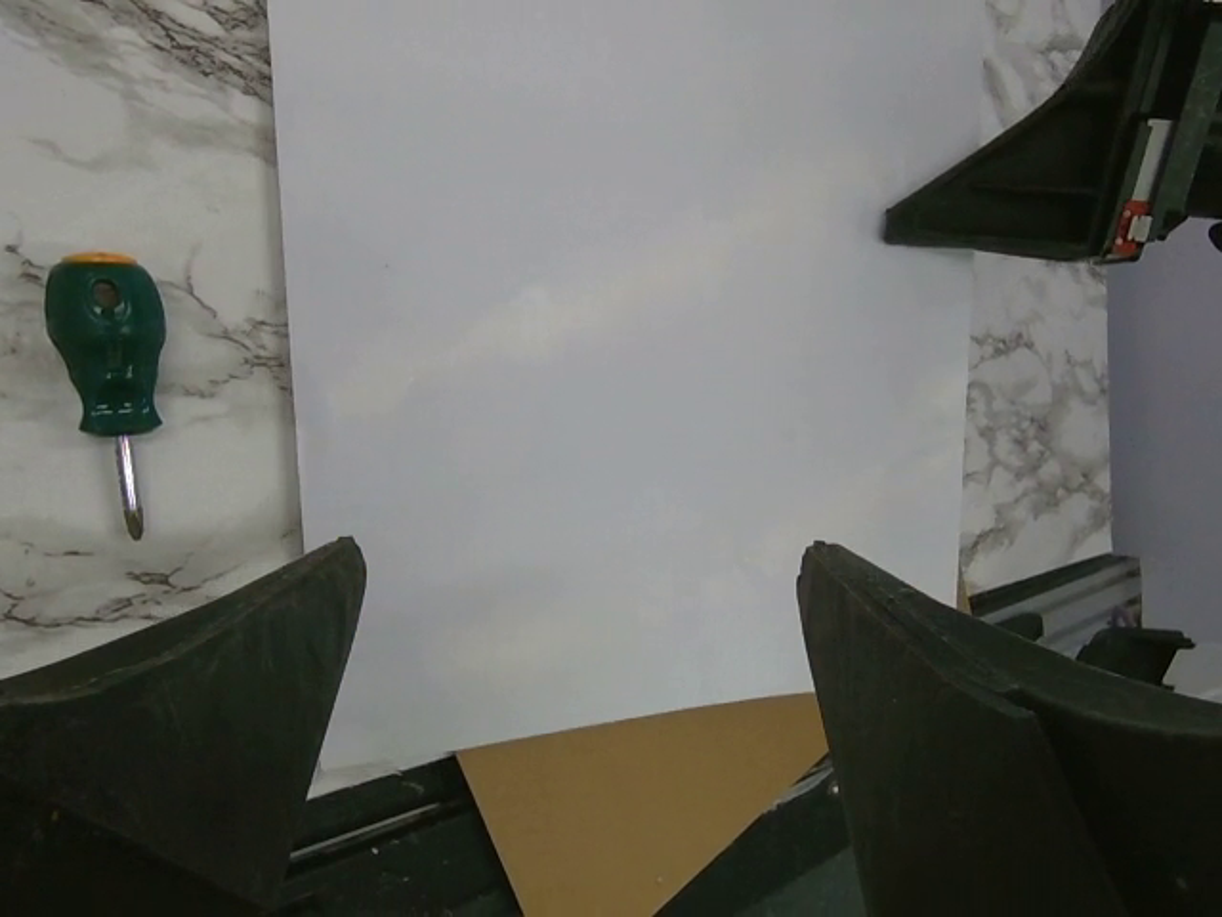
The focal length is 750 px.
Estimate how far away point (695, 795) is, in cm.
42.4
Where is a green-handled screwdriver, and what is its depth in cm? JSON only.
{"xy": [104, 300], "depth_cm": 24.2}
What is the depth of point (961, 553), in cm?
59.4
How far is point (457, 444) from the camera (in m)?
0.318
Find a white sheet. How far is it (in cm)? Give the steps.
Position in the image: (617, 358)
Edges: (294, 383), (965, 383)
Size in pixels = 965 − 294 = 671 px
Actual size ≈ 29.2 cm
Distance = focal length × actual size ÷ size in pixels = 750 × 29.2 ÷ 671 = 32.6 cm
